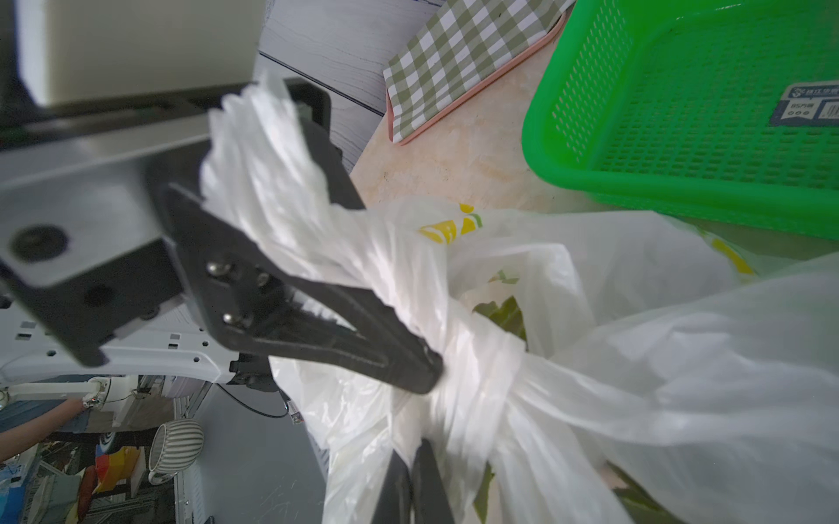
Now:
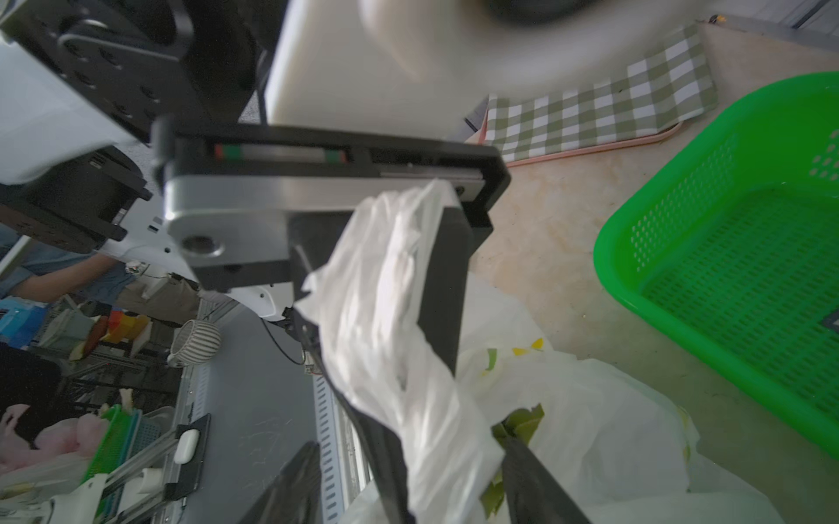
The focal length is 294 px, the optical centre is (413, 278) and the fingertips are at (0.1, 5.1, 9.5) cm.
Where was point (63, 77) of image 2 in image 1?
out of view
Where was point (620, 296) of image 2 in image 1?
[566, 180]
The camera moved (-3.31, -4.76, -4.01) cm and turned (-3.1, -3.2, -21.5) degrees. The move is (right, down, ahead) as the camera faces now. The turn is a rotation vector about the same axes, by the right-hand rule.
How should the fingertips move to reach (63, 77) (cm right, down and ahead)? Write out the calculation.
In image 1: out of view, so can't triangulate
Depth ≈ 13.8 cm
Right of the camera ≈ -16.4 cm
Down from the camera ≈ -8.8 cm
From the fingertips = (right, down, depth) - fingertips = (-16.4, -8.8, 13.8) - (0.1, 5.1, 9.5) = (-16.5, -13.9, 4.3) cm
Would closing now pinch that exact spot? no
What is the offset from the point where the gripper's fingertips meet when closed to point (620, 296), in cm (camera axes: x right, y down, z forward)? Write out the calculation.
In image 1: (566, 180)
Lens distortion: small, but non-square pixels can throw off triangulation
Depth ≈ 26.5 cm
Right of the camera = (x - centre x) * depth / focal length = (620 - 413) * 26.5 / 294 = 18.7 cm
Down from the camera = (y - centre y) * depth / focal length = (296 - 278) * 26.5 / 294 = 1.6 cm
From the fingertips = (right, down, depth) - fingertips = (18.7, 1.6, 26.5) - (0.1, 5.1, 9.5) = (18.6, -3.5, 17.0) cm
Would closing now pinch that exact spot? no
